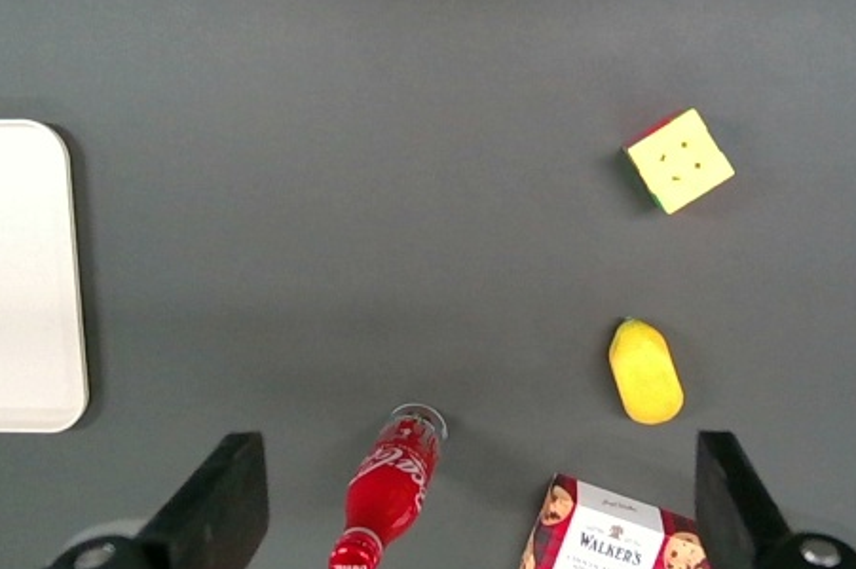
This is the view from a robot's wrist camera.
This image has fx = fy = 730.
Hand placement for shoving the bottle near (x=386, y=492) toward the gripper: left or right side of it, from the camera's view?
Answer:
left
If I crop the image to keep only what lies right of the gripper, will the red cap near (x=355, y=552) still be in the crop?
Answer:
no
